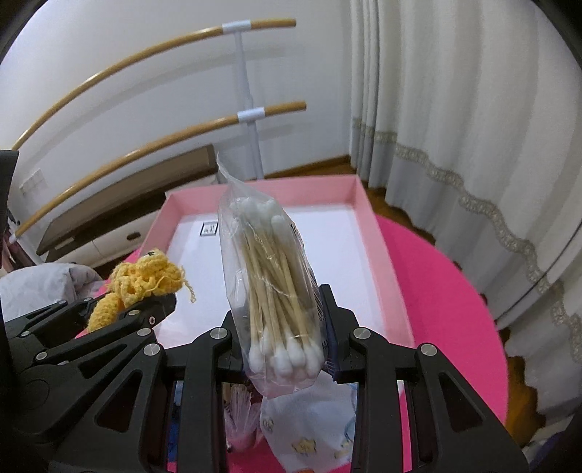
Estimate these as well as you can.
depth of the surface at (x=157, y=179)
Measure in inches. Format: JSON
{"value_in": 48.6}
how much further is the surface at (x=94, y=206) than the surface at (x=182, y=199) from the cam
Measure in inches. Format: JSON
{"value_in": 33.8}
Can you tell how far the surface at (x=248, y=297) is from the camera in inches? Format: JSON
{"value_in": 3.3}
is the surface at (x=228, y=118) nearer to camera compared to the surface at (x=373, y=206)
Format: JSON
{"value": true}
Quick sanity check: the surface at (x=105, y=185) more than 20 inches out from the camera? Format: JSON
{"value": true}
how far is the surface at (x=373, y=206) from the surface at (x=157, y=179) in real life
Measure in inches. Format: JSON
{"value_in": 56.4}
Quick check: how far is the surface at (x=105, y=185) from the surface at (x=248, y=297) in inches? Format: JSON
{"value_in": 73.2}
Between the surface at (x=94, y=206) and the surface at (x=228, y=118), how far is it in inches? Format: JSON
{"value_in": 46.5}
